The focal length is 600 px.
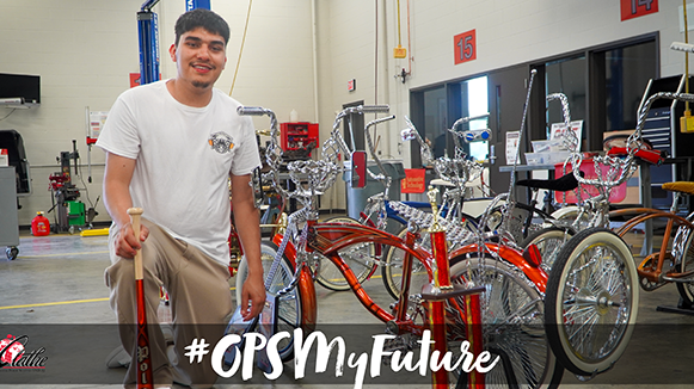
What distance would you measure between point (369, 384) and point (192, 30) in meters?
1.41

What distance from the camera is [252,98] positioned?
11.3 meters

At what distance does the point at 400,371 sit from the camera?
2380 mm

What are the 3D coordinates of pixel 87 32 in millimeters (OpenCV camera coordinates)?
(-4493, -2805, 10347)

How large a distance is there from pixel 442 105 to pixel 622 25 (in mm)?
3499

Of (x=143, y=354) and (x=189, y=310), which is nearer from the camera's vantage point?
(x=143, y=354)

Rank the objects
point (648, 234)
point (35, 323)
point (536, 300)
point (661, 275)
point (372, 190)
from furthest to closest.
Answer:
point (372, 190)
point (648, 234)
point (35, 323)
point (661, 275)
point (536, 300)

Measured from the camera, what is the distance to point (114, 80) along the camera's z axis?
1044 centimetres

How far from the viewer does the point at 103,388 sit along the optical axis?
2.29m

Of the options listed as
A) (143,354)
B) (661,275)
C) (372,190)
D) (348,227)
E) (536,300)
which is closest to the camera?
(143,354)

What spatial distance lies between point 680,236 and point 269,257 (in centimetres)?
199

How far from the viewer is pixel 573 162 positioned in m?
2.70

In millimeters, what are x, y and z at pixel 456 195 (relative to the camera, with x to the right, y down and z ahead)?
(477, 3, 2603)

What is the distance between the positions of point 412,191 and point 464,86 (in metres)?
5.68

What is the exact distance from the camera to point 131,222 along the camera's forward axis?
132 centimetres

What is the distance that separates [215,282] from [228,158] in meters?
0.40

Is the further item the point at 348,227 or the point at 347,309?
the point at 347,309

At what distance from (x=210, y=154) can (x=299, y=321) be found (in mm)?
747

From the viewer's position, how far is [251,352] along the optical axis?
208cm

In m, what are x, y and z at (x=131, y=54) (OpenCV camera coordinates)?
(-3.80, -2.48, 10.55)

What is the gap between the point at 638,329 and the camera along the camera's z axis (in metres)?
2.87

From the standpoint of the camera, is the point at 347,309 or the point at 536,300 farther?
the point at 347,309

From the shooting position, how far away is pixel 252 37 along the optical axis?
11.3m
